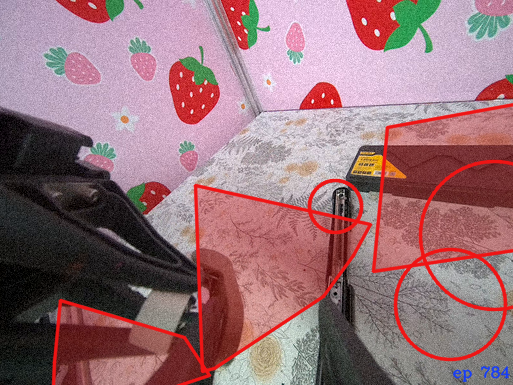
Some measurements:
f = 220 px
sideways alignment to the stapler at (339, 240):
Right 0.09 meters
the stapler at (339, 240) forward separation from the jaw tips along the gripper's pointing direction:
0.15 meters
